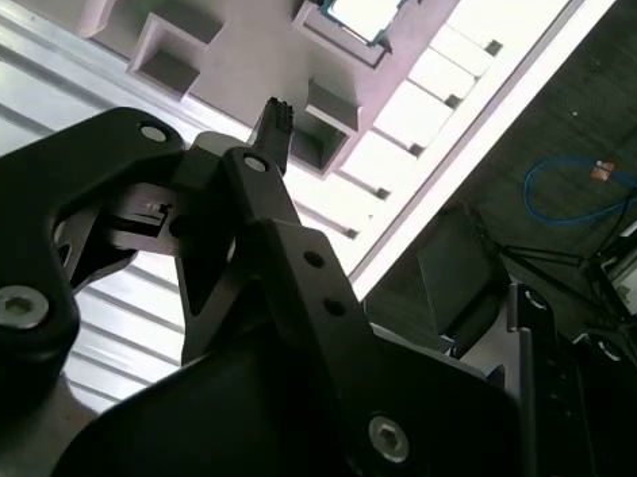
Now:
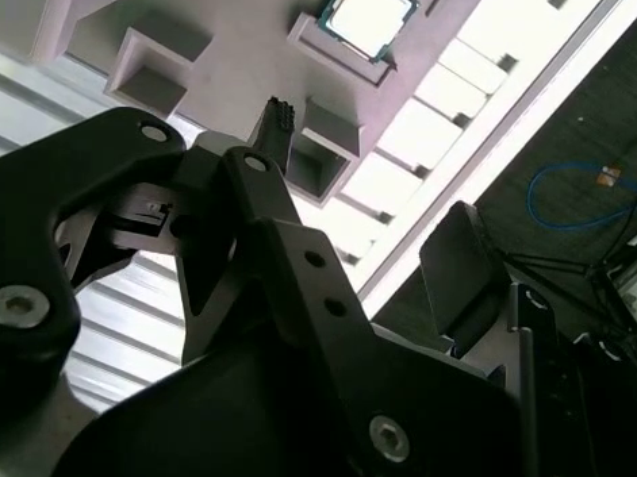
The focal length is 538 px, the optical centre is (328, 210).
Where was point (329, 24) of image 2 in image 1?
[330, 11]
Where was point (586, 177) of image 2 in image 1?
[581, 172]
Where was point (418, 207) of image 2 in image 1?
[413, 184]
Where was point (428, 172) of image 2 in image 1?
[421, 150]
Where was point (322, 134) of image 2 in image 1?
[324, 110]
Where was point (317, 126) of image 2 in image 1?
[319, 103]
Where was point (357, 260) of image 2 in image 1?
[356, 233]
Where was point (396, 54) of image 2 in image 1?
[392, 39]
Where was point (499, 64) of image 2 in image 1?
[486, 48]
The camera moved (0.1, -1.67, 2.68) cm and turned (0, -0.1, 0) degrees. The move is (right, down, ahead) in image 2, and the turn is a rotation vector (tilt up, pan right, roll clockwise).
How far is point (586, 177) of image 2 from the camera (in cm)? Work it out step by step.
Match in image 1: (581, 172)
Lens distortion: small
With the camera's turn undone = (581, 172) rotated by (0, 0.1, 0) degrees = (582, 172)
Shift in y = 172 − 177 = -5 px, too small to triangulate
Depth by eye ≈ 128.9 cm
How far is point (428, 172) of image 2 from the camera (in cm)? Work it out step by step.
Match in image 1: (421, 150)
Lens distortion: small
With the camera's turn undone = (421, 150) rotated by (0, 0.1, 0) degrees = (422, 150)
Shift in y = 150 − 172 = -22 px
Pixels from centre = 150 − 210 = -60 px
Depth = (focal length × move down − pixels from centre × move ahead) / shift = (538 × (-1.67) − (-60) × 2.68) / (-22) = (-898.46 − (-160.8)) / (-22) = -737.66 / (-22) = 33.5 cm
